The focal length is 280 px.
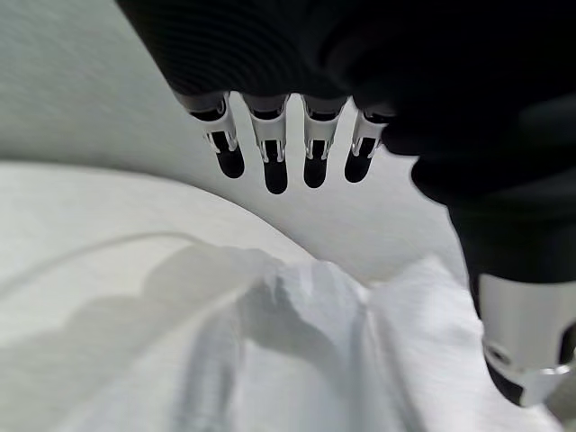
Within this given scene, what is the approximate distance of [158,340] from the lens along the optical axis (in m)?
0.157

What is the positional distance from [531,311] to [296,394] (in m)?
0.138

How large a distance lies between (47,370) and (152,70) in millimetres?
205

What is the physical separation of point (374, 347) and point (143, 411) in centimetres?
15.5

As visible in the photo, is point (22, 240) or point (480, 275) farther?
point (22, 240)

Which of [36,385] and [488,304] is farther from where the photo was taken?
[36,385]

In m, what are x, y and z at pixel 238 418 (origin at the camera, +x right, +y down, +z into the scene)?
(-0.028, 0.095, 0.144)

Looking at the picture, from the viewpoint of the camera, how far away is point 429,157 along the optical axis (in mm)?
60

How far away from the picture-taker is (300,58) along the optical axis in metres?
0.062

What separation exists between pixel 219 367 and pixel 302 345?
0.194 feet

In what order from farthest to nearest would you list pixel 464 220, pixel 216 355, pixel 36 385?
pixel 216 355 > pixel 36 385 > pixel 464 220

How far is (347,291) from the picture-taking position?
252mm

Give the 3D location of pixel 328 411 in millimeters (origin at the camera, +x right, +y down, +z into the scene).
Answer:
(20, 105, 165)

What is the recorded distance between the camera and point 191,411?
0.451ft

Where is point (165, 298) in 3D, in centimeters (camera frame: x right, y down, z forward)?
(-8.1, 4.2, 17.8)

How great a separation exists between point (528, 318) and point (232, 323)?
0.518 feet

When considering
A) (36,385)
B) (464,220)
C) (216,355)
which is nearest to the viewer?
(464,220)

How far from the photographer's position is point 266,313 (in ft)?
0.666

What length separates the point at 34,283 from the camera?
147mm

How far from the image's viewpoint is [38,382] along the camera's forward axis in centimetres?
12.0

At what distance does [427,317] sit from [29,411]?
0.846ft

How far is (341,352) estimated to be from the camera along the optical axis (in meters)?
0.200

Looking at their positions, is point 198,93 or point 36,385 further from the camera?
point 36,385
